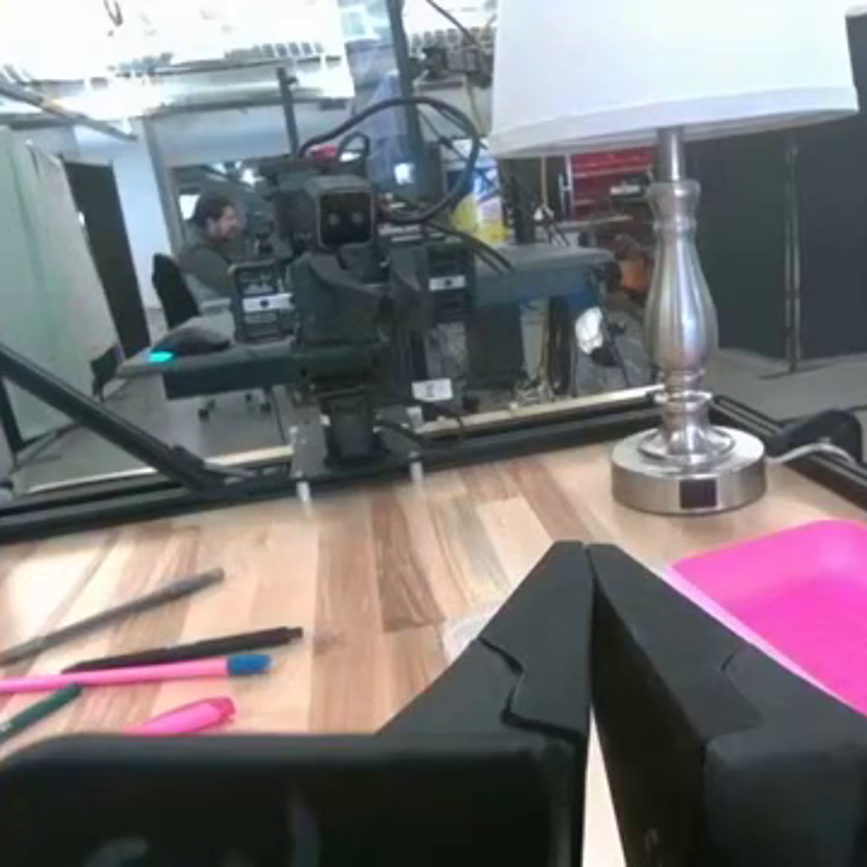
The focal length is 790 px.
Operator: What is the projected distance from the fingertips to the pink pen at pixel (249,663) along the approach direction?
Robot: 0.287 m
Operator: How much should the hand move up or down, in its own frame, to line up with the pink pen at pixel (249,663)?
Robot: 0.227 m down
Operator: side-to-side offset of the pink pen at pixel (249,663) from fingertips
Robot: 0.164 m to the left
